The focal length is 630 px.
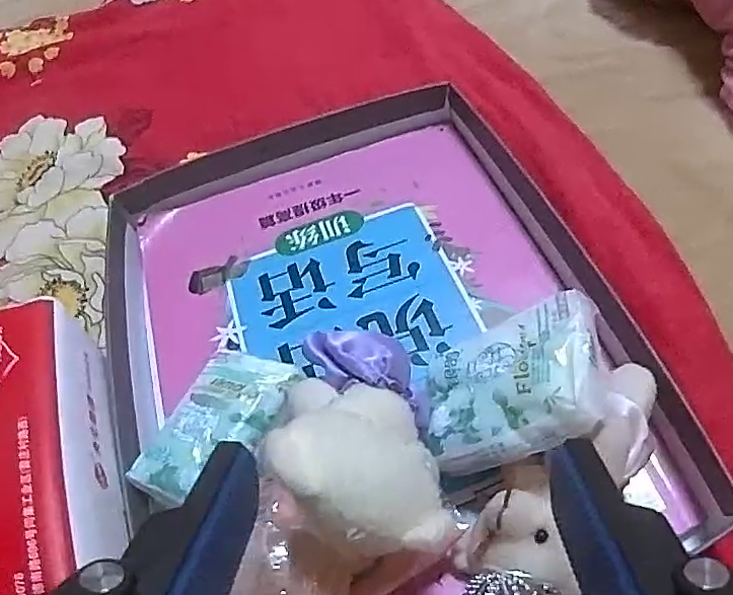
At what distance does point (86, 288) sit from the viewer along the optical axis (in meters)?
0.354

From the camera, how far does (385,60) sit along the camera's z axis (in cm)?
45.5

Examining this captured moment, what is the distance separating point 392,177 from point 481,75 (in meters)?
0.128

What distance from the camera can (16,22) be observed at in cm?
67.5

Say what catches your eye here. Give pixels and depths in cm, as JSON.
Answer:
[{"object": "tray", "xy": [708, 475], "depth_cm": 21.2}, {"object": "plush toy", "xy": [359, 475], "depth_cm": 17.4}]

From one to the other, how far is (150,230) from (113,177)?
0.290 ft

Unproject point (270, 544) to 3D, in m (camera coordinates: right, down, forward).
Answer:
(-0.033, 0.084, 0.198)

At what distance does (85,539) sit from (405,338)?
0.172m

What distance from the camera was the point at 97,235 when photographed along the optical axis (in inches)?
15.20

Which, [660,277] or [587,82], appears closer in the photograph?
[660,277]

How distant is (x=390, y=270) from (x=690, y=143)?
0.225 metres

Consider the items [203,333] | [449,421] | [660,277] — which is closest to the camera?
[449,421]

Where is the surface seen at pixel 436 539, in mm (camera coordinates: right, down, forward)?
(20, 73, 177)

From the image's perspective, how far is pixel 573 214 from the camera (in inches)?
12.72

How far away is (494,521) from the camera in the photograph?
20.2 centimetres

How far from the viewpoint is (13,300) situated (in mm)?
354

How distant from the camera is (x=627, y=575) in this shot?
0.255 ft
